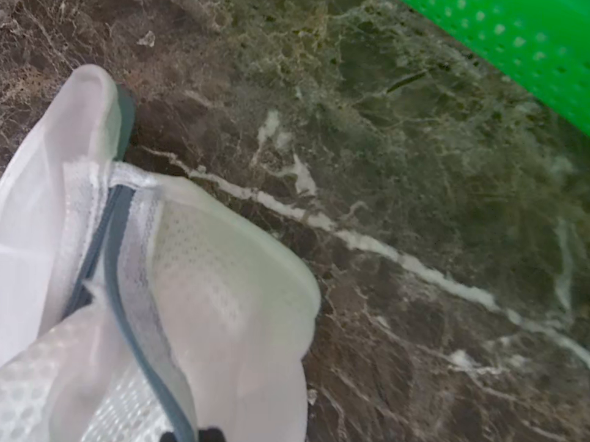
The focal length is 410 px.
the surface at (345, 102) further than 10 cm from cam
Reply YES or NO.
YES
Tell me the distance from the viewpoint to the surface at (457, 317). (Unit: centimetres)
Approximately 19.5 cm
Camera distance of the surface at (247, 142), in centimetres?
Approximately 20.7 cm
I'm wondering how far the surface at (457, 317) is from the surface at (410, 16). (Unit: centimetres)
Approximately 12.7 cm
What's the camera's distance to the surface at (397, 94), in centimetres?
Approximately 20.5 cm
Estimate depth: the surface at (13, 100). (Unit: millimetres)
Approximately 216 mm
